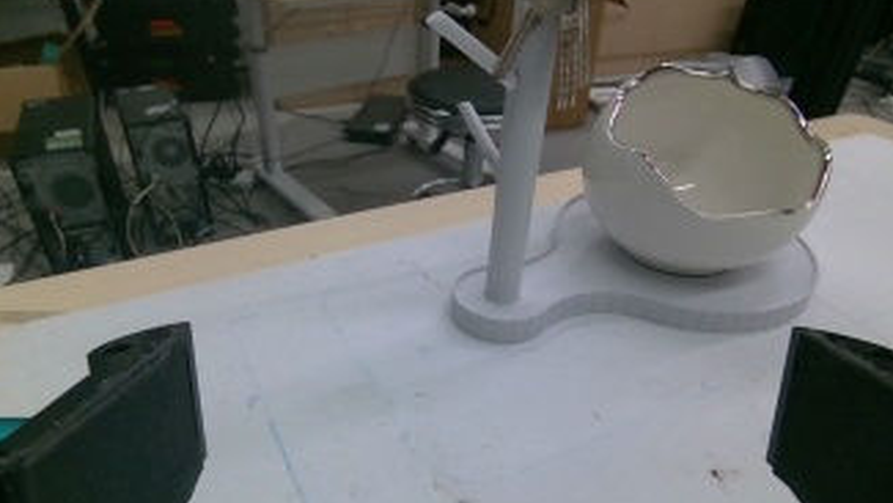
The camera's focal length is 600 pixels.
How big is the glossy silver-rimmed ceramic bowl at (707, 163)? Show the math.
True size ~ 12.8 cm
Edge pixels: (595, 123), (806, 223)
Size in pixels = sqrt((806 - 595)**2 + (223 - 123)**2) = 233 px
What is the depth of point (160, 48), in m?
2.418
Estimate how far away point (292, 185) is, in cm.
180.1
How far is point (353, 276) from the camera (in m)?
0.387
